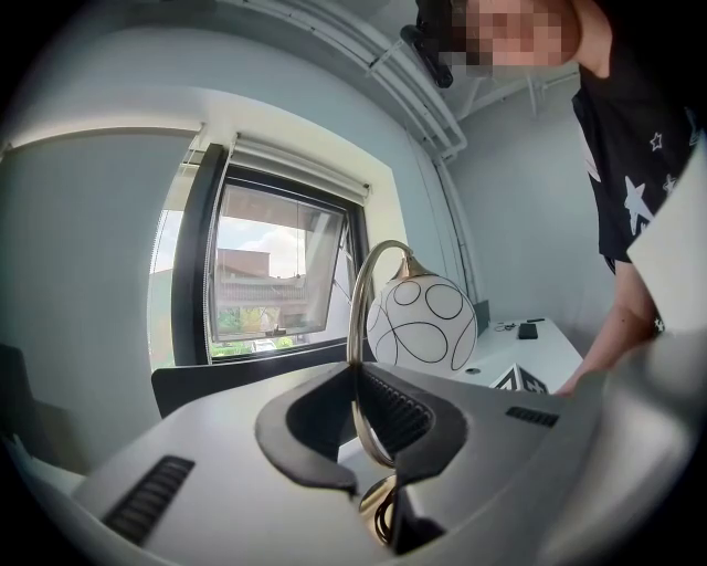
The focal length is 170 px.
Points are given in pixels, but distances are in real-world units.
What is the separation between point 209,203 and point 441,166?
2124 millimetres

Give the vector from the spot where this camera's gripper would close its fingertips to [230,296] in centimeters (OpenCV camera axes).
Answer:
(-52.9, 0.6, 50.1)

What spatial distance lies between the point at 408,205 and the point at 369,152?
324 millimetres

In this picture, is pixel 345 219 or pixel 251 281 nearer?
pixel 251 281

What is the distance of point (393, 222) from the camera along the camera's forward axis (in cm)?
75.4

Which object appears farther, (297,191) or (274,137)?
(297,191)

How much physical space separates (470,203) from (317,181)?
172.6 cm

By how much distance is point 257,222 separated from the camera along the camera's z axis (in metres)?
0.622

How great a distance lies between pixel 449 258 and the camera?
1133mm

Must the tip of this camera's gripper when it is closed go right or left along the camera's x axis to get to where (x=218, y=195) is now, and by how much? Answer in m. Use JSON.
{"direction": "left", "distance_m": 0.446}

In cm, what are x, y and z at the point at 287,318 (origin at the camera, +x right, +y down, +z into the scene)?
(-34.4, 19.0, 82.8)

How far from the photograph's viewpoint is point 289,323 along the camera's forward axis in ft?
2.745

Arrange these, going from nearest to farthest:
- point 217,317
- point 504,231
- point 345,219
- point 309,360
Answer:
point 309,360 < point 217,317 < point 345,219 < point 504,231

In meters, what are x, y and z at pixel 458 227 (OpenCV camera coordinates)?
(1.040, -0.549, 1.443)

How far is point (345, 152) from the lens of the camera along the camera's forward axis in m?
0.625

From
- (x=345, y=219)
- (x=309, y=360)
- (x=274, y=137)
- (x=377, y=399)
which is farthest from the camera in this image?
(x=345, y=219)

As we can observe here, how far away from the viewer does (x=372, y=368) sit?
93 millimetres

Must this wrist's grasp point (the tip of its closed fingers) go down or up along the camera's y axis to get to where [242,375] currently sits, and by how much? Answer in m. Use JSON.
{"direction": "down", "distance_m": 0.089}

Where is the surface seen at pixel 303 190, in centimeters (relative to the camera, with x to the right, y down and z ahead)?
(-24.1, -44.3, 72.4)

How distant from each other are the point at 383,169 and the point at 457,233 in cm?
112.7

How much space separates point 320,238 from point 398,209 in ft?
1.322

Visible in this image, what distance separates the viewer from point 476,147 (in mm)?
1366

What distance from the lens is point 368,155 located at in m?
0.654

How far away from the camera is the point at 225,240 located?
0.549m

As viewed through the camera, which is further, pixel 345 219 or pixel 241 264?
pixel 345 219

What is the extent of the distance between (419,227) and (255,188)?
2.675ft

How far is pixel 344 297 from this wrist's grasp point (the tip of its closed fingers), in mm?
874
